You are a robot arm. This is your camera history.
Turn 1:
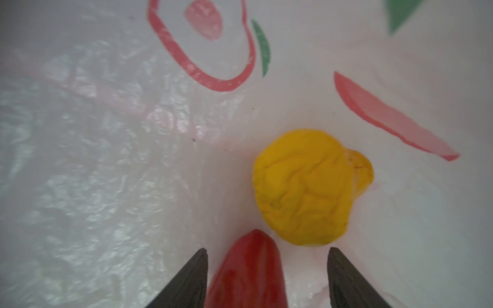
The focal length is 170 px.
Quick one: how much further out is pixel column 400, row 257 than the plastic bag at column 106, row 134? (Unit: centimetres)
6.9 cm

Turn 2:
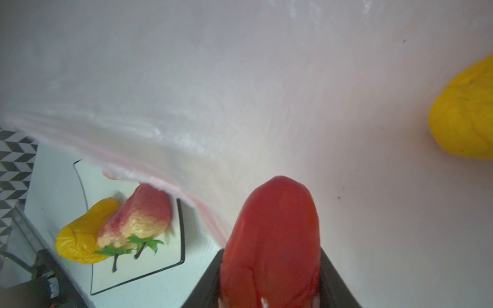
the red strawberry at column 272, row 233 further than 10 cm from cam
no

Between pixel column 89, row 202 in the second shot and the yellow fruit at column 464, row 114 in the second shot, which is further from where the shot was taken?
pixel column 89, row 202 in the second shot

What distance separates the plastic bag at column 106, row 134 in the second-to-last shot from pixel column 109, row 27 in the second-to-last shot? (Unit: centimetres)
5.7 cm

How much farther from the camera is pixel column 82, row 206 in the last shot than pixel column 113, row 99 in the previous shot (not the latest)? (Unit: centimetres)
24.2 cm

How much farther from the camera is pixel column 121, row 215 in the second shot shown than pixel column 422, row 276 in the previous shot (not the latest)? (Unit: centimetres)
3.3 cm

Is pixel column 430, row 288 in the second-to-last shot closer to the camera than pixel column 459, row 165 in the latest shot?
no

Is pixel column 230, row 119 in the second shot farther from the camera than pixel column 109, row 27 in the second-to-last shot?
yes

